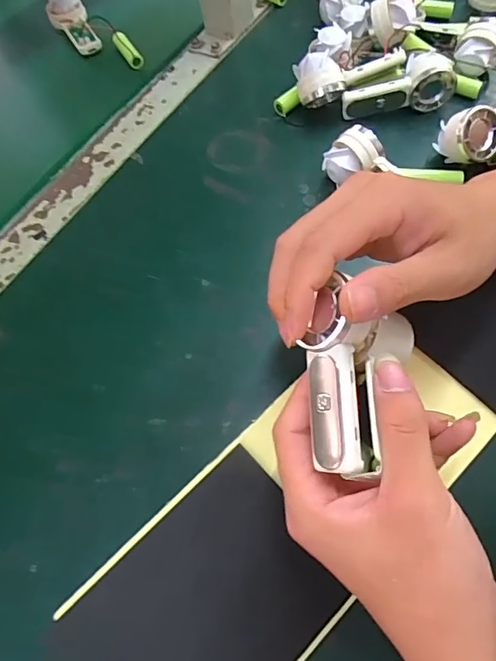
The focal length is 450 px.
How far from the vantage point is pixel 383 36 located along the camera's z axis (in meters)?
0.374

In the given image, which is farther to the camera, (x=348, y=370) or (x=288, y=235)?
(x=288, y=235)

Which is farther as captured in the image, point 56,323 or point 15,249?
point 15,249

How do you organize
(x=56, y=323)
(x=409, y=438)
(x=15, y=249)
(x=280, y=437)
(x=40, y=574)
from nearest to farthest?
(x=409, y=438)
(x=280, y=437)
(x=40, y=574)
(x=56, y=323)
(x=15, y=249)

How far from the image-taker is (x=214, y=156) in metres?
0.386

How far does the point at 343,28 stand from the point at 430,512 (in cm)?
40.3

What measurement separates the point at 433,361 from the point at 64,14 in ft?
1.726

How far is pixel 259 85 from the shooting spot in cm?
41.7

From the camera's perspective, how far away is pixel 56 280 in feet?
1.143

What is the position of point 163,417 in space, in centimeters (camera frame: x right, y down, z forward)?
(-5.5, 5.6, 30.2)

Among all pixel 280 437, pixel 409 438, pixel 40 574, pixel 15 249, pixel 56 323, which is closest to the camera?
pixel 409 438

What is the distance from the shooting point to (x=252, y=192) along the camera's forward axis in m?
0.370

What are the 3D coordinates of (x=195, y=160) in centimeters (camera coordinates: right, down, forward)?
(-4.5, -14.6, 38.6)

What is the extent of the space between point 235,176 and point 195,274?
0.098 m

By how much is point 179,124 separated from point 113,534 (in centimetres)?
33.3

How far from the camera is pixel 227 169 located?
1.251 ft

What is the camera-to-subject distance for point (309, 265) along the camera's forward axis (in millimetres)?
204

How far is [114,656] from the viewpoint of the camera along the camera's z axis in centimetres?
24.9

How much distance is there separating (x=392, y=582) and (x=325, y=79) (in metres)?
0.351

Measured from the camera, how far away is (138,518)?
27.6 centimetres

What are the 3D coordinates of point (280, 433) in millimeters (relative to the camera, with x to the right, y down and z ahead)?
(16, 50, 224)

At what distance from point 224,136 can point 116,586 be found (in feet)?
1.125

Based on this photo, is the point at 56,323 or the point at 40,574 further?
the point at 56,323
